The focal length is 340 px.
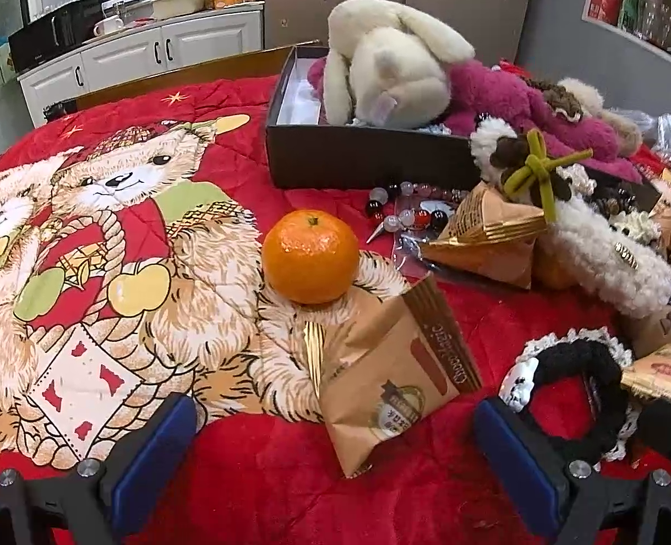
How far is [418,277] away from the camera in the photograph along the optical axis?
15.0 cm

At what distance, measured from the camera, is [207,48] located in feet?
3.871

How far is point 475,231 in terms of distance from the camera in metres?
0.126

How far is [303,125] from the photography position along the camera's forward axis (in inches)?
6.26

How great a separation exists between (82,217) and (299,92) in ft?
0.694

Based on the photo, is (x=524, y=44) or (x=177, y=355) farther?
(x=524, y=44)

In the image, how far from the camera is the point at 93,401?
0.324 feet

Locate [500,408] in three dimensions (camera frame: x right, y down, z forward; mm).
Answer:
(54, 43, 94)

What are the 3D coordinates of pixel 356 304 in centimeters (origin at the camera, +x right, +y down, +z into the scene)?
(0.9, 1.3, 13.9)

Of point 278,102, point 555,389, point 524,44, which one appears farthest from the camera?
point 524,44

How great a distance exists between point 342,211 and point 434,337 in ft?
0.340

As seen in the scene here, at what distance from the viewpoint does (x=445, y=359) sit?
0.308ft

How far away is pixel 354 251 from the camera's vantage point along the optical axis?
13.1 centimetres

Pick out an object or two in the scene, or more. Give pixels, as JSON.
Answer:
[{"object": "cream-coloured dish", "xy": [179, 1]}, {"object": "black appliance", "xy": [50, 40]}]

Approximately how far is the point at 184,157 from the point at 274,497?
0.214 metres

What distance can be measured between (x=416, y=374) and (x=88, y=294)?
0.148 meters

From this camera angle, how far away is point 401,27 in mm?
167

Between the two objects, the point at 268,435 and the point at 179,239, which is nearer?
the point at 268,435
